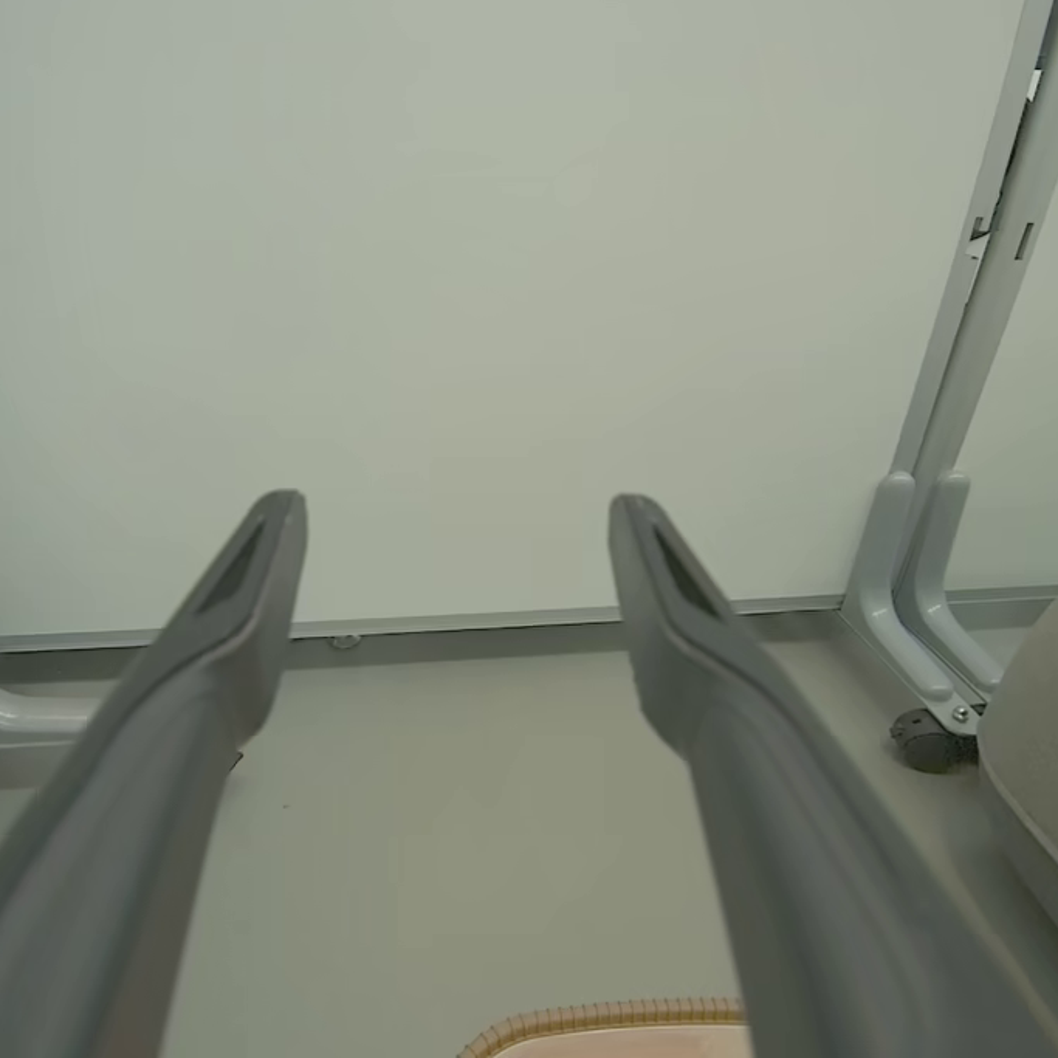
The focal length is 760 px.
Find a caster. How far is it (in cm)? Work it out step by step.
Location: (933, 745)
Edges: (892, 724), (959, 762)
Size in pixels = √((959 - 892)² + (762 - 724)²) = 77 px
Physical size ≈ 7.0 cm
Distance from the camera = focal length × physical size / size in pixels = 760 × 7.0 / 77 = 69.1 cm
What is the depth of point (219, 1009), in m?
0.536
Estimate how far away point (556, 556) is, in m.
0.793
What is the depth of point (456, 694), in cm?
81.6
